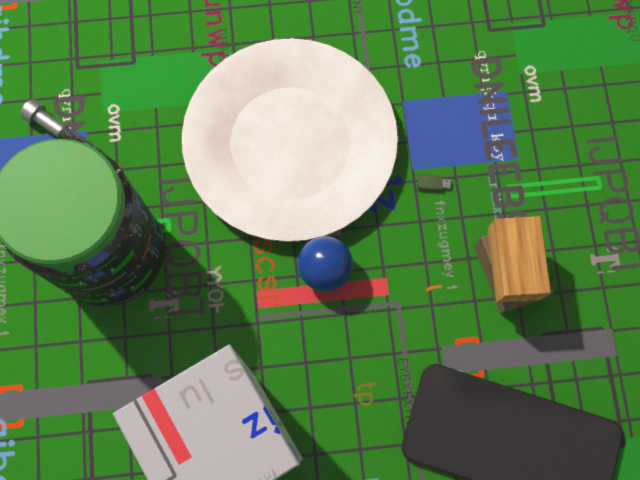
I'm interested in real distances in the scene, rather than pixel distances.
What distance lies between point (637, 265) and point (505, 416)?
165 mm

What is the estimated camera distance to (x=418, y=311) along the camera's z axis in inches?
25.26

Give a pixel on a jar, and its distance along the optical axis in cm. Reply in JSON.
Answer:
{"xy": [78, 222], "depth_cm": 50.7}

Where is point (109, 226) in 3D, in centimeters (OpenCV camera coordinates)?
(-13.1, -0.8, 50.7)

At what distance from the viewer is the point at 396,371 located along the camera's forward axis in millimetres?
630

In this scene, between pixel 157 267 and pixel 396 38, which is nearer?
pixel 157 267

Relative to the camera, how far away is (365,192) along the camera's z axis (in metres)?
0.649

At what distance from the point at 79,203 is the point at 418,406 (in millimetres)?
290

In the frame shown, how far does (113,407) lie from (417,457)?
0.765ft

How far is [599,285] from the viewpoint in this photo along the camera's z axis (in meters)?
0.648

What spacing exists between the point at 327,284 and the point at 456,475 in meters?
0.171

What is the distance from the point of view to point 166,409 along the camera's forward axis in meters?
0.421

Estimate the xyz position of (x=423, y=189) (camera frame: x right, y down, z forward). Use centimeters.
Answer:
(8.4, -4.1, 66.2)

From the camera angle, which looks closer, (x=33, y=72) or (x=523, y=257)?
(x=523, y=257)

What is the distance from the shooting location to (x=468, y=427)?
61.2cm

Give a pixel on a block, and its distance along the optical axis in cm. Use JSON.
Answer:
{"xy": [518, 259], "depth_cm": 59.2}

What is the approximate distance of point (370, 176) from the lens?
65.4 centimetres

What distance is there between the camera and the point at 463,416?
61.4cm

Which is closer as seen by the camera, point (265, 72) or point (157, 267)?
point (157, 267)
